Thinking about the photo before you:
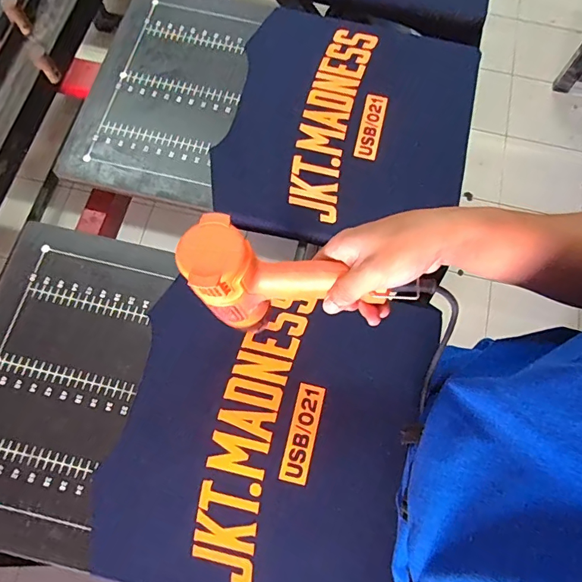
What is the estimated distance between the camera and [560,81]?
1.836 metres

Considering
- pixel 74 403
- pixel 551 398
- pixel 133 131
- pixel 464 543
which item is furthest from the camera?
pixel 133 131

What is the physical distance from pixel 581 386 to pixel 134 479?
488mm

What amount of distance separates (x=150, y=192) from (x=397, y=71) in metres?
0.459

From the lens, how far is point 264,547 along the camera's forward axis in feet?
1.706

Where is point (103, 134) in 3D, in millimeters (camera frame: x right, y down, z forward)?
(-292, -243, 702)

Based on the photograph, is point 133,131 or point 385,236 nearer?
point 385,236

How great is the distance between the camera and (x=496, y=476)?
327 mm

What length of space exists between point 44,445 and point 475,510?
1.635ft

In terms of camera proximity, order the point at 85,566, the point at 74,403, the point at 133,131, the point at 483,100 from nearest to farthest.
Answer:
the point at 85,566, the point at 74,403, the point at 133,131, the point at 483,100

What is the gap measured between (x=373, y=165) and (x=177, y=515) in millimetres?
557

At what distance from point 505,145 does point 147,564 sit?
1.868m

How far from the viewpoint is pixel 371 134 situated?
708mm

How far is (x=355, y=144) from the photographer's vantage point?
2.313 ft

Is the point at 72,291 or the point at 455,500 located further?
the point at 72,291

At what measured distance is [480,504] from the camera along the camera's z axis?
0.333m

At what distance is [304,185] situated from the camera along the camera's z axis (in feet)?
2.216

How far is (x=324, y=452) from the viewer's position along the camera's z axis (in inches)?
21.83

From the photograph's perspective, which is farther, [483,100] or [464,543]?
[483,100]

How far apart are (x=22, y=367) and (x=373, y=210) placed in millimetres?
524

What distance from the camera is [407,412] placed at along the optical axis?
563 millimetres

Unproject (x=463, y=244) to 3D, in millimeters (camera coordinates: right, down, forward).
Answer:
(140, -38, 357)

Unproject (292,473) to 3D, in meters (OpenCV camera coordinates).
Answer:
(0.003, 0.225, 0.545)
